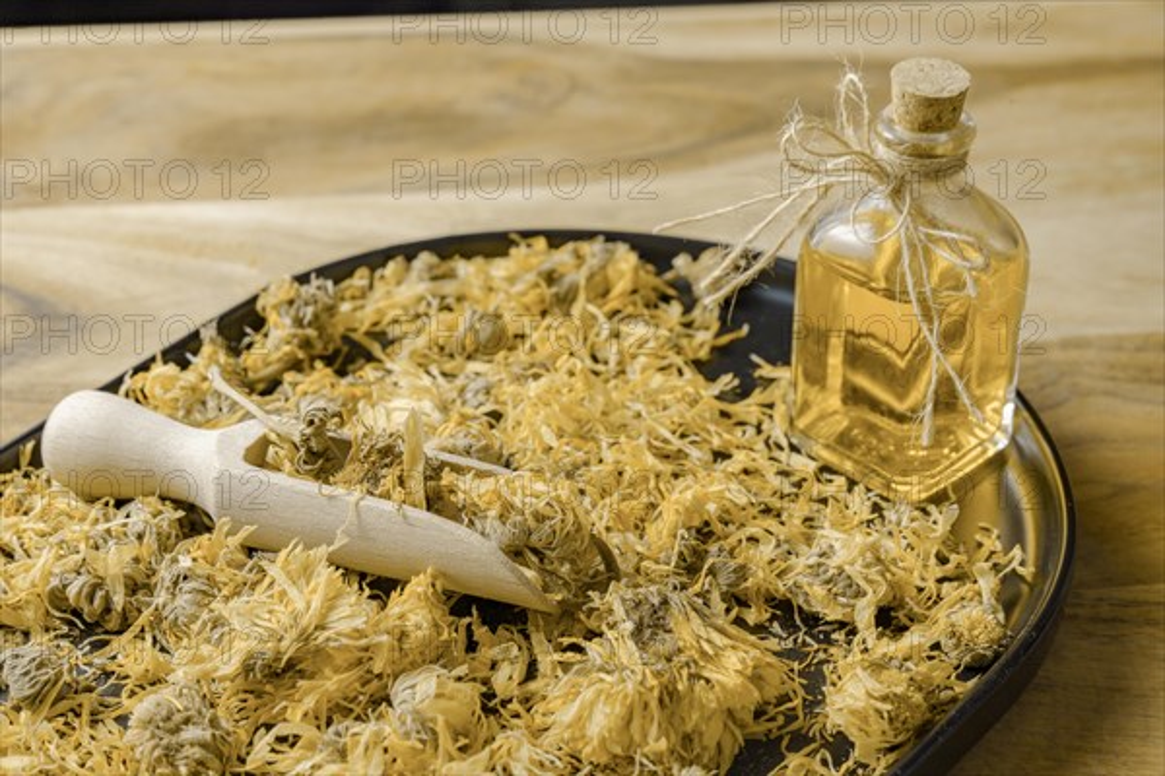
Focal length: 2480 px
**Compute the depth of the spot at pixel 8,311 in camera coordinates. Round it.**
about 75 cm

**The wooden scoop at 263,495 — depth? Round it.**
about 61 cm

**Where along the depth axis is the twine bow at 812,196, counting from the camera? Round it.**
about 65 cm

